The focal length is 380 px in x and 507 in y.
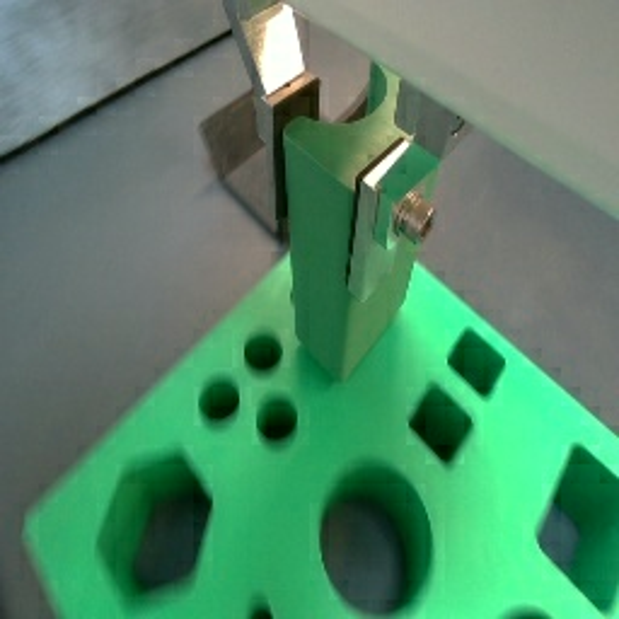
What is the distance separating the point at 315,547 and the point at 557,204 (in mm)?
327

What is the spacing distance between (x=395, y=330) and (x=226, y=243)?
0.513 feet

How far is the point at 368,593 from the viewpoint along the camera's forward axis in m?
0.203

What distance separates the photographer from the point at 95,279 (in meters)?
0.292

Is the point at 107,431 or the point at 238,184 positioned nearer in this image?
the point at 107,431

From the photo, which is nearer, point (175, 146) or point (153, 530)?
point (153, 530)

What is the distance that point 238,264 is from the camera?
0.993ft

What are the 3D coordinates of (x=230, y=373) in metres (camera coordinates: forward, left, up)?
(0.206, 0.039, -0.025)

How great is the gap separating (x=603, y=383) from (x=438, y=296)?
0.141 meters

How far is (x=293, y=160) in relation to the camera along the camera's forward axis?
0.132 m

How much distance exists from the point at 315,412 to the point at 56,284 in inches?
8.77

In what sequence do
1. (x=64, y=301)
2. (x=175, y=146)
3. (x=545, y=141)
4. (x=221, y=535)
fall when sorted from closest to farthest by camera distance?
(x=545, y=141) → (x=221, y=535) → (x=64, y=301) → (x=175, y=146)

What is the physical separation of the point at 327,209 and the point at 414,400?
107 millimetres

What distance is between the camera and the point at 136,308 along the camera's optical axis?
0.282 metres

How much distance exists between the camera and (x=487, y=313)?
0.290m

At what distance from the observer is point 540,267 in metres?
0.311

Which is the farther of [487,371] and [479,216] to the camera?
[479,216]

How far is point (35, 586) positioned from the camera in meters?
0.201

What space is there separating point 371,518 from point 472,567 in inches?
2.52

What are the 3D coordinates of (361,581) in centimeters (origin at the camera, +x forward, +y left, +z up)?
(20.6, -3.2, -11.1)

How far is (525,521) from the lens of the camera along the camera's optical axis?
0.581ft

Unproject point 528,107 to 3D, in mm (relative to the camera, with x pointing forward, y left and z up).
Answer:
(62, -37, 25)

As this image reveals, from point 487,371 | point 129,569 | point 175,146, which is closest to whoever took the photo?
point 129,569
